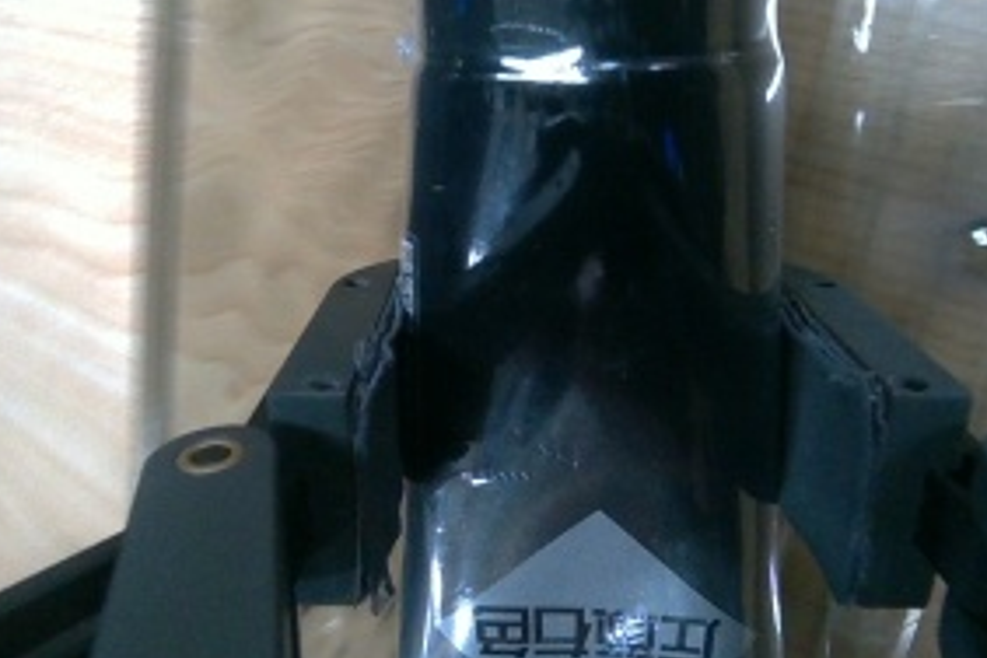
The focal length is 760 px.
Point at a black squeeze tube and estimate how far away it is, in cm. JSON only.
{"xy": [593, 267], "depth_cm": 7.6}
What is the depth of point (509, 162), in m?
0.075
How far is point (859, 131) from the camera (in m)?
0.113
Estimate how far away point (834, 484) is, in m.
0.077
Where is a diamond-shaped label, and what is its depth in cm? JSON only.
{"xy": [593, 624], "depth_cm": 7.7}
